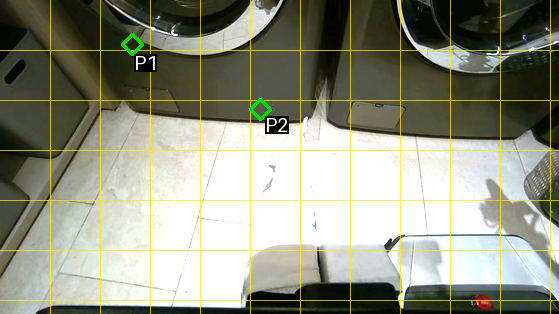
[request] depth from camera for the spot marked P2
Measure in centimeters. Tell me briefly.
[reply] Looks like 99.2 centimeters.
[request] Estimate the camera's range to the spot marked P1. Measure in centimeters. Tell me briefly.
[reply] Estimated at 79.4 centimeters.
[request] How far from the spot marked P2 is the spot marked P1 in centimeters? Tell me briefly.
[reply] Around 42.1 centimeters.
